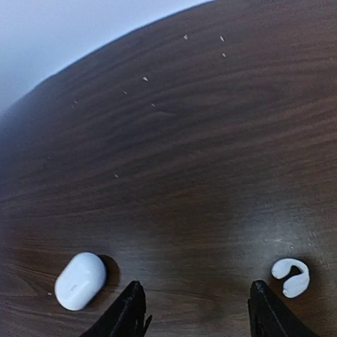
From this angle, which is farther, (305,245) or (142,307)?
(305,245)

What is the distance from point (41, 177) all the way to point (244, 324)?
1.026 ft

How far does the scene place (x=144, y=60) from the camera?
31.7 cm

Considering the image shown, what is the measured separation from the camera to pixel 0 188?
1.243ft

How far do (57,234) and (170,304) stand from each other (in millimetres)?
163

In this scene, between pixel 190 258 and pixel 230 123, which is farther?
pixel 230 123

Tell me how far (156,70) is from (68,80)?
0.212m

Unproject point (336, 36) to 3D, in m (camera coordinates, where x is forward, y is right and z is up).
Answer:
(0.194, 0.187, 0.153)

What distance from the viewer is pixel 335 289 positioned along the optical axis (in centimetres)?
11.8

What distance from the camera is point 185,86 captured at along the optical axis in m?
0.257

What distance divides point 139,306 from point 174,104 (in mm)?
208

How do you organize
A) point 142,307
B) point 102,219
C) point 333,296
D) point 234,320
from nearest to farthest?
point 142,307
point 333,296
point 234,320
point 102,219

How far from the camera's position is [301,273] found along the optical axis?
12.9cm

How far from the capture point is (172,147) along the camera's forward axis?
0.749 feet

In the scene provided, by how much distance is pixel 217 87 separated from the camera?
9.22 inches

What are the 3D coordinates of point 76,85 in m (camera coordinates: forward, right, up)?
(0.381, -0.163, 0.143)

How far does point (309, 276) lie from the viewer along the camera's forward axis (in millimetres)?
131

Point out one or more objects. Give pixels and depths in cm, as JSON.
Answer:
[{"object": "curled earbud", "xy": [291, 276], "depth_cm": 13.3}]
